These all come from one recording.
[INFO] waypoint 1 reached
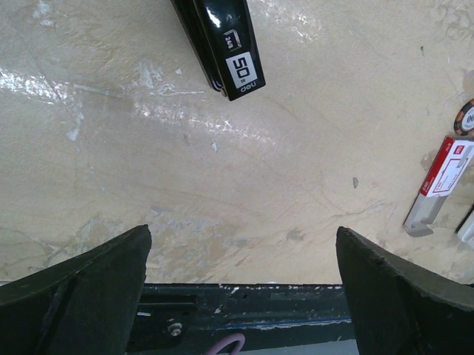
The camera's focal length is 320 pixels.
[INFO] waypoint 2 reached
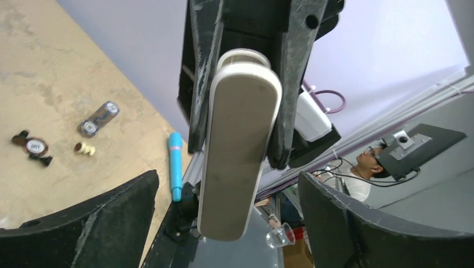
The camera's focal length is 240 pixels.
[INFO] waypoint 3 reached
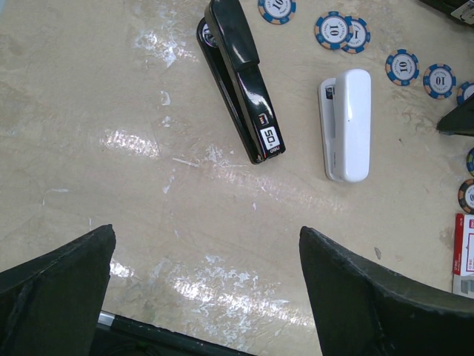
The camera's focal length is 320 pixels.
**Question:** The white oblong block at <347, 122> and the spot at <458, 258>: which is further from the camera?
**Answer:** The spot at <458, 258>

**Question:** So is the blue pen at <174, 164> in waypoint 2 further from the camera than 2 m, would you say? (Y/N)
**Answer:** N

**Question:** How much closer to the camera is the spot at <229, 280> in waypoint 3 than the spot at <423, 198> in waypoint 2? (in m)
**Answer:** 2.526 m

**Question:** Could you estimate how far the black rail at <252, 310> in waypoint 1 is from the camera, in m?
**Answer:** 0.357 m

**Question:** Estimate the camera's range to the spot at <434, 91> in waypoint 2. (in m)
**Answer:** 0.800 m

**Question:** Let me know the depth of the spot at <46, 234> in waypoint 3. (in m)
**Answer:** 0.287 m

